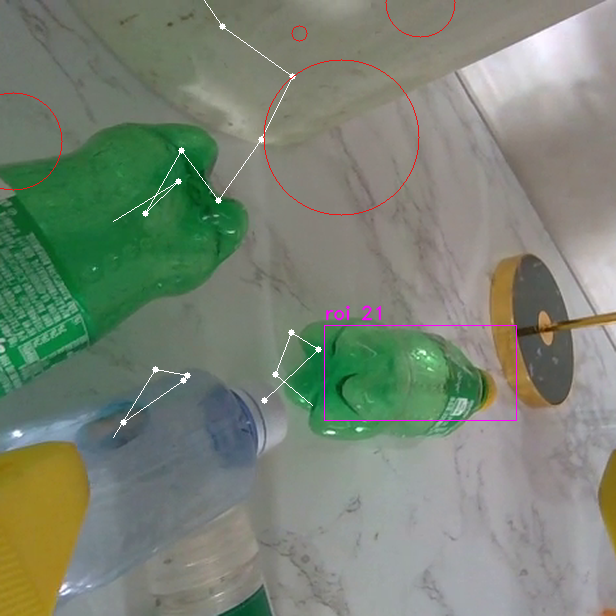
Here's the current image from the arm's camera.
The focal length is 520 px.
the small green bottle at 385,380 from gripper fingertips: 6.0 in
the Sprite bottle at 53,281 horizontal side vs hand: Left
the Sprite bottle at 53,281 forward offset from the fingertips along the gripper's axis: 2.1 in
